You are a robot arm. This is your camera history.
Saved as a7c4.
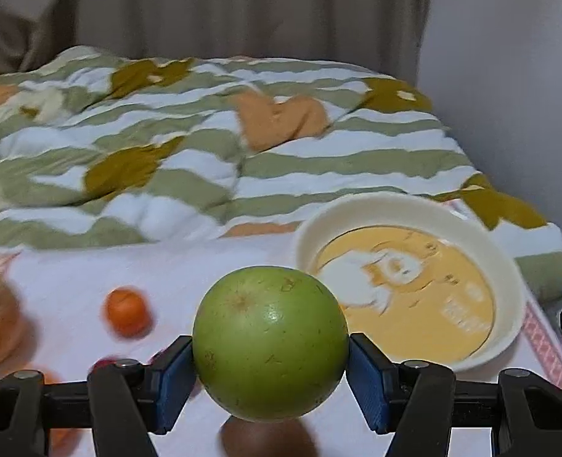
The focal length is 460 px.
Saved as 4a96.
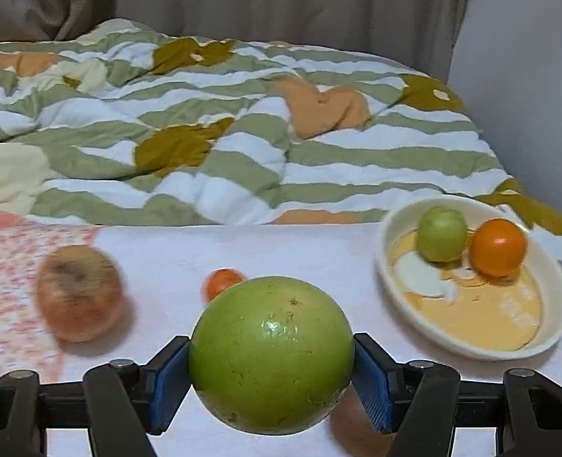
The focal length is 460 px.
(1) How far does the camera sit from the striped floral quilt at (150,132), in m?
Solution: 0.868 m.
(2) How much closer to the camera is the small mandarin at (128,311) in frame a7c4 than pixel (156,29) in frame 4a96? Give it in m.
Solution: 1.037 m.
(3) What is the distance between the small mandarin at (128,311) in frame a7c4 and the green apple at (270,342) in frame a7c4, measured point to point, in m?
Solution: 0.228 m.
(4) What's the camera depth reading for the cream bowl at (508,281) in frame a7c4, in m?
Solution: 0.365 m.
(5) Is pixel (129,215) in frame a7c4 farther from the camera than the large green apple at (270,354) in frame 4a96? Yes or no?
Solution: Yes.
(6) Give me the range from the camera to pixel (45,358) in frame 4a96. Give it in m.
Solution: 0.312 m.
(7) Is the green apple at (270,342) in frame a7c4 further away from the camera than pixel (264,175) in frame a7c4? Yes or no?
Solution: No.
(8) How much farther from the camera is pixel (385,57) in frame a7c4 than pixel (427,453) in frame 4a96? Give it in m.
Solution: 1.415 m.
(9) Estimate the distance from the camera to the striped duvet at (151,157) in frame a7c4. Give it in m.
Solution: 0.828 m.
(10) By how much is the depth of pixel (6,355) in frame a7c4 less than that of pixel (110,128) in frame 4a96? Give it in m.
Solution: 0.567 m.
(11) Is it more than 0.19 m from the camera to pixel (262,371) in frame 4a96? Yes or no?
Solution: No.
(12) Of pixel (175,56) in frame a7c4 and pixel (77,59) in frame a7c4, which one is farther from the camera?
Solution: Pixel (175,56) in frame a7c4.
